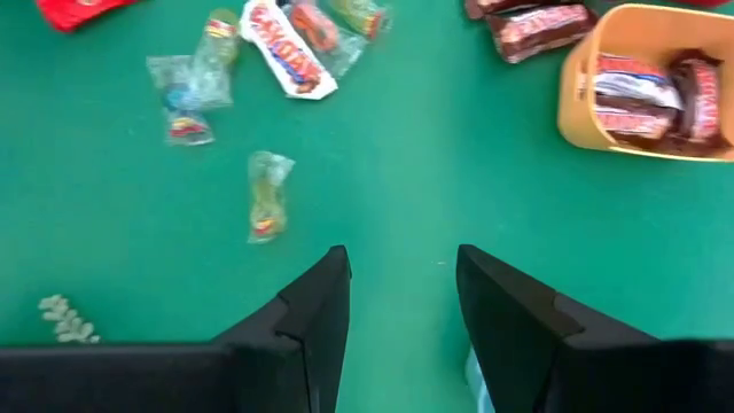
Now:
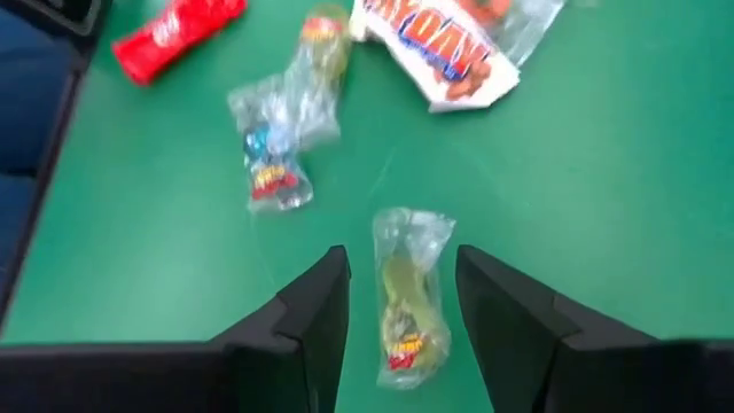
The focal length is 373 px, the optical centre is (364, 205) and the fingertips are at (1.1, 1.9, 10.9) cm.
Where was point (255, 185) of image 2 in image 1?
[172, 127]
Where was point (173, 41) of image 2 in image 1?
[95, 2]
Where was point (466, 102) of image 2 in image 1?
[307, 95]
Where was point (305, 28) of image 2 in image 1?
[208, 25]
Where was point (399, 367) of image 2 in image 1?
[259, 234]
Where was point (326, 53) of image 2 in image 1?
[224, 46]
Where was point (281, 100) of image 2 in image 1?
[191, 73]
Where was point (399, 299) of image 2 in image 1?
[261, 200]
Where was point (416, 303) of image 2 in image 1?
[270, 202]
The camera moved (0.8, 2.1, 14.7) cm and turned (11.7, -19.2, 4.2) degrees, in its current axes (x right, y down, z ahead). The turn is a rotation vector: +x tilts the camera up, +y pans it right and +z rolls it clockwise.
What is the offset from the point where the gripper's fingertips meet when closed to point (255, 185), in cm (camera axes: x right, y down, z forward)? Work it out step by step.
Same point in image 1: (172, 127)
Lens distortion: small
Corrected for the turn = (172, 127) rotated by (-11.7, 19.2, -4.2) degrees = (312, 217)
Parallax in x = 312 - 255 = 57 px
Pixels from centre = 312 - 364 = -52 px
Depth = (focal length * move right - pixels from centre * move ahead) / parallax = (373 * 0.8 - (-52) * 14.7) / 57 = (298.4 - (-764.4)) / 57 = 1062.8 / 57 = 18.6 cm
Right of the camera = (x - centre x) * depth / focal length = (255 - 364) * 18.6 / 373 = -5.4 cm
Down from the camera = (y - centre y) * depth / focal length = (185 - 205) * 18.6 / 373 = -1.0 cm
Offset = (right, down, depth) - fingertips = (-5.4, -1.0, 18.6) - (1.1, 1.9, 10.9) = (-6.5, -2.9, 7.7) cm
Would the fingertips close on that exact spot? no
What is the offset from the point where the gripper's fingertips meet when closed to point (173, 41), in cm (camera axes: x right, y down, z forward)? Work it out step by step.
Same point in image 1: (95, 2)
Lens distortion: small
Corrected for the turn = (95, 2) rotated by (-11.7, 19.2, -4.2) degrees = (256, 126)
Parallax in y = 126 - 41 = 85 px
Pixels from centre = 126 - 205 = -79 px
Depth = (focal length * move down - pixels from centre * move ahead) / parallax = (373 * 2.1 - (-79) * 14.7) / 85 = (783.3 - (-1161.3)) / 85 = 1944.6 / 85 = 22.9 cm
Right of the camera = (x - centre x) * depth / focal length = (173 - 364) * 22.9 / 373 = -11.7 cm
Down from the camera = (y - centre y) * depth / focal length = (41 - 205) * 22.9 / 373 = -10.1 cm
Offset = (right, down, depth) - fingertips = (-11.7, -10.1, 22.9) - (1.1, 1.9, 10.9) = (-12.8, -12.0, 12.0) cm
Would the fingertips close on that exact spot? no
